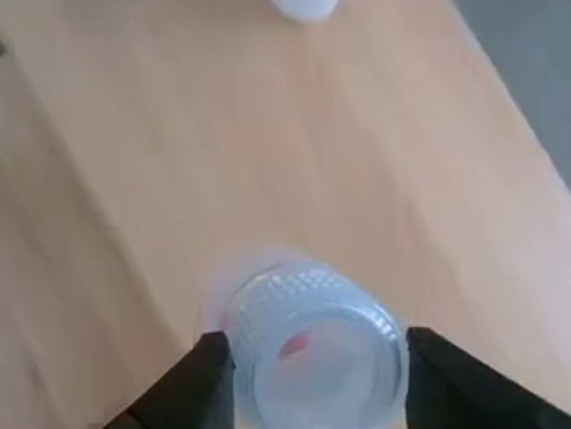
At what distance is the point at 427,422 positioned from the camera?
8.6 cm

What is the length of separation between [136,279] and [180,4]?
0.11 meters

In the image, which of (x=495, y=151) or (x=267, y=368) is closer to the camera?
(x=267, y=368)

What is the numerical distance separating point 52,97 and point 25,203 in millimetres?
152

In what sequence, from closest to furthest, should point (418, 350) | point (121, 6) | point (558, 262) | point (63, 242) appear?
point (418, 350) → point (121, 6) → point (558, 262) → point (63, 242)

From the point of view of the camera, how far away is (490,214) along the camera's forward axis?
0.26 metres

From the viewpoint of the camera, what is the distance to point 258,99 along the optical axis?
24.6cm

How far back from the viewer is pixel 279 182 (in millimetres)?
239

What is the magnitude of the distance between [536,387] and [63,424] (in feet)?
0.82

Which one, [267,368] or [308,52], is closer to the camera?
[267,368]

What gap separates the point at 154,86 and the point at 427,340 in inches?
6.74

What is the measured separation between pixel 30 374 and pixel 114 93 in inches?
7.38

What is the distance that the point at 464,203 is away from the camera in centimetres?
26.1

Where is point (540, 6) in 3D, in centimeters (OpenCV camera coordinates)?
(60.6, -49.3, 147.4)

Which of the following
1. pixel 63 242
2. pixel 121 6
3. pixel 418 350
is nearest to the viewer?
pixel 418 350

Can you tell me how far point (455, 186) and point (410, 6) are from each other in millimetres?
85

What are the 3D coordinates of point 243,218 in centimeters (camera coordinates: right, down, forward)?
(-1.6, 0.2, 23.1)

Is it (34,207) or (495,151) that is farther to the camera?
(34,207)

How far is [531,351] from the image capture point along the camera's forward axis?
25.3 centimetres

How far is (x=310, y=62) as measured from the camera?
0.26 metres

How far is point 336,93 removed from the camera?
256mm

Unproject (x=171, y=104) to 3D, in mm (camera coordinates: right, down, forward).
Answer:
(-45, -43, 235)

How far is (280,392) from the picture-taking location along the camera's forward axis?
0.337ft
